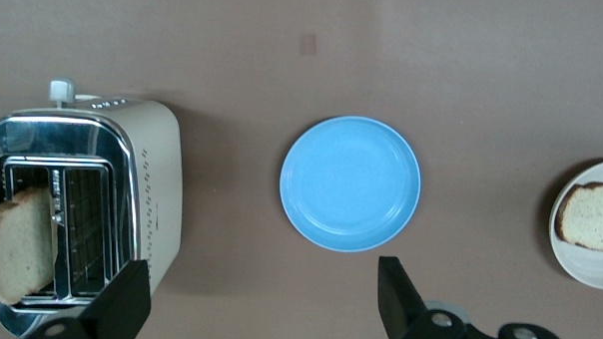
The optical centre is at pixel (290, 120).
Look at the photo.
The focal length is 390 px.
**Question:** Output the position of the toaster relative to the camera: x, y, z in cm, axes x right, y down, z forward.
**Answer:** (-18.1, 3.2, 37.4)

**Question:** I'm trying to figure out where the bread slice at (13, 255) is compared to the tips of the gripper fingers. Can you give me x, y, z in cm? The axes follow the camera: x right, y down, z forward.
**Answer:** (-25.4, 6.6, 20.1)

